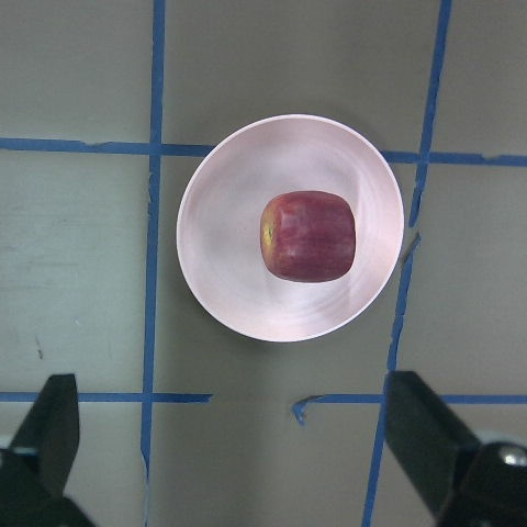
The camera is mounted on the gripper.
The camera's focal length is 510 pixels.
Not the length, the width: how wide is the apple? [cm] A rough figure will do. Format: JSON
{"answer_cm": 7}
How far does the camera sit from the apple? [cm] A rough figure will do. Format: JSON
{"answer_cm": 39}
